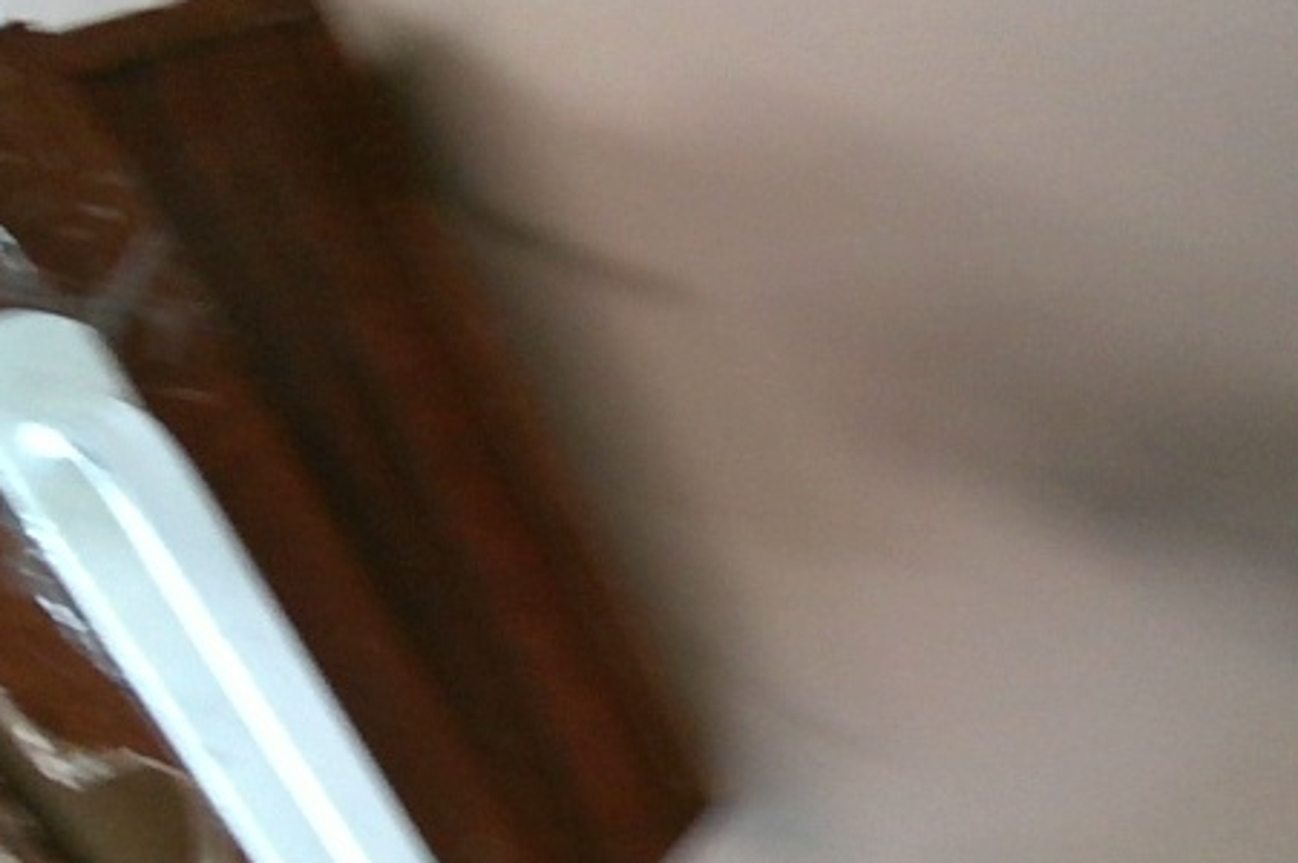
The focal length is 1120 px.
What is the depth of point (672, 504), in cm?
40.5
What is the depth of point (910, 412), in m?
0.309
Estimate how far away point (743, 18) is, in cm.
27.3
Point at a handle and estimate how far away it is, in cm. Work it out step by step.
Location: (208, 668)
Opposite edges: (166, 735), (301, 643)
Apparent size = sqrt((301 - 166)^2 + (735 - 643)^2) = 163 px
Real size: about 3.8 cm
Distance = focal length * real size / apparent size = 1120 * 3.8 / 163 = 26.1 cm
